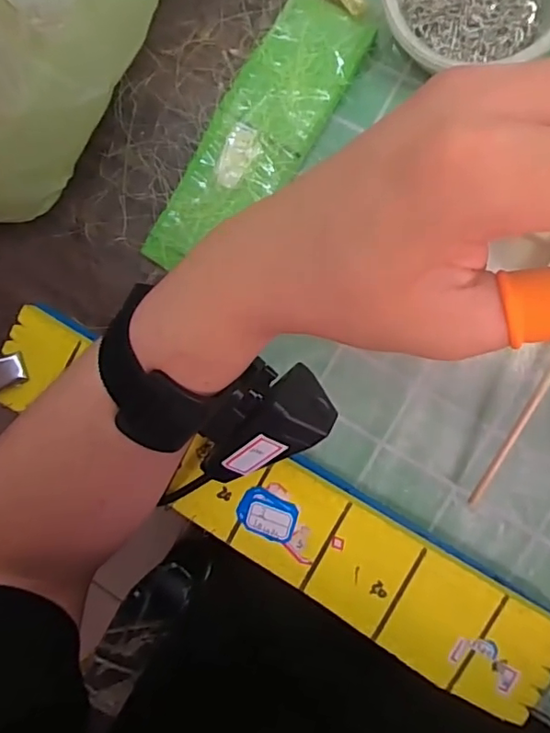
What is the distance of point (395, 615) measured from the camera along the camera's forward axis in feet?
1.007

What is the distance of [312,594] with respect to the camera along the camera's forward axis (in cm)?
31.3

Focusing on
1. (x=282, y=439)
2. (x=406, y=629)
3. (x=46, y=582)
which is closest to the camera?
(x=282, y=439)

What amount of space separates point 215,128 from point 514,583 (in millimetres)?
308

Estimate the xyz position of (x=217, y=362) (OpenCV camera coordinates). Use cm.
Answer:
(-2.2, -0.2, 20.3)

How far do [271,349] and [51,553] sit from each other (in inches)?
6.01

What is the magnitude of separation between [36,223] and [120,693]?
33.0cm

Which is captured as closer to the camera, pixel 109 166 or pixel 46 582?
pixel 46 582

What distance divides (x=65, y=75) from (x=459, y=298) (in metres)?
0.242

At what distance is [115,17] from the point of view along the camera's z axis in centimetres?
27.3

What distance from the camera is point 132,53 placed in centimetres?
30.0

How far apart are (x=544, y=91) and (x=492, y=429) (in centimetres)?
22.4

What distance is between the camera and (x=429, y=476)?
0.323m

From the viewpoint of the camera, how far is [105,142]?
326mm

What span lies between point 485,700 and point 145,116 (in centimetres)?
37.8

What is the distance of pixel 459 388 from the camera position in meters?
0.317

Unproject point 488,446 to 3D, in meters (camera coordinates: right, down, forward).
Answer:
(0.118, 0.043, 0.317)

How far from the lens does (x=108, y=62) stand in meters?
0.286

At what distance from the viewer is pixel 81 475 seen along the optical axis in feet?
0.833

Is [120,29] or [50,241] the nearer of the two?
[120,29]

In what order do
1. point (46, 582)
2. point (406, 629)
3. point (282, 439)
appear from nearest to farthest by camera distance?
point (282, 439) < point (46, 582) < point (406, 629)

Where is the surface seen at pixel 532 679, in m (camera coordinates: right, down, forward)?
(0.130, 0.157, 0.302)

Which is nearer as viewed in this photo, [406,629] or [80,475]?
[80,475]
